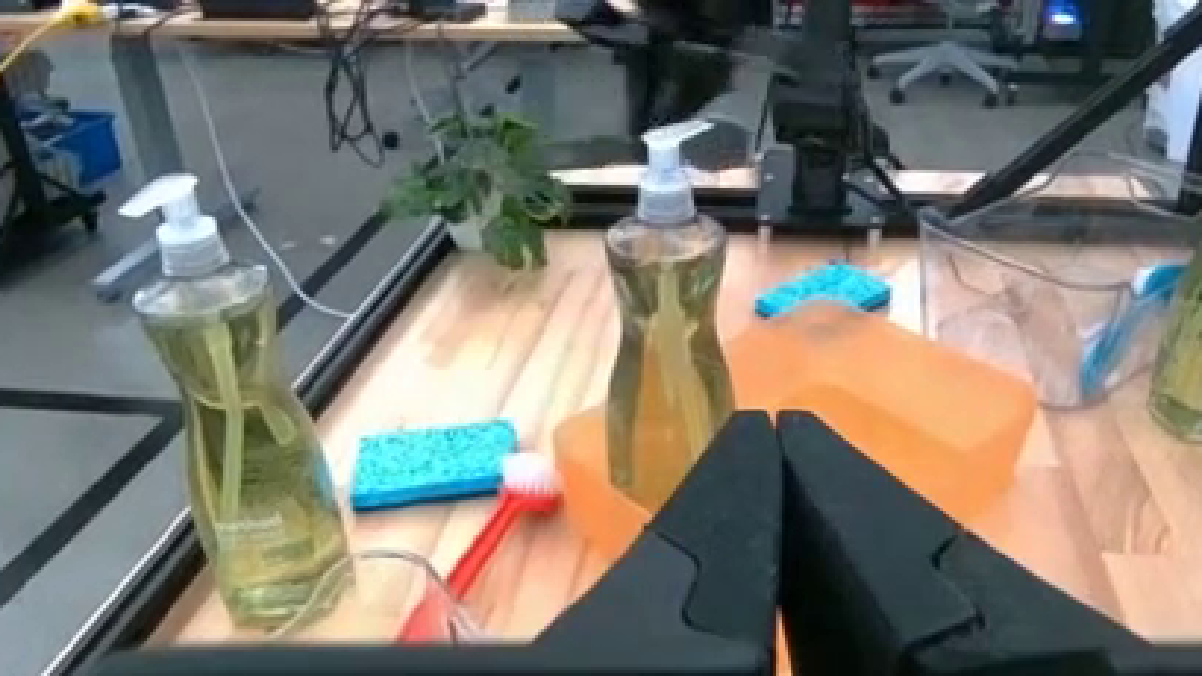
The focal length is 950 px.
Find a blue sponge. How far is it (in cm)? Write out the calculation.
Pixel: (433, 462)
Endpoints: (353, 474), (508, 453)
Span in the image = √((508 - 353)² + (474 - 453)²) = 156 px
Physical span ≈ 9.9 cm
Distance from the camera = focal length · physical span / span in the image = 950 · 9.9 / 156 = 60.3 cm
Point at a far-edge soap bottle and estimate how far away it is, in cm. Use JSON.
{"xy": [668, 395], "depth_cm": 49.5}
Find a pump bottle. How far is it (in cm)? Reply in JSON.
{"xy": [263, 504], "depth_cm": 48.5}
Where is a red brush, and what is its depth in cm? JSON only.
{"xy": [530, 480], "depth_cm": 57.6}
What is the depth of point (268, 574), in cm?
49.9
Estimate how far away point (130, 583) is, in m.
0.534
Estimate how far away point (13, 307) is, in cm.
259.3
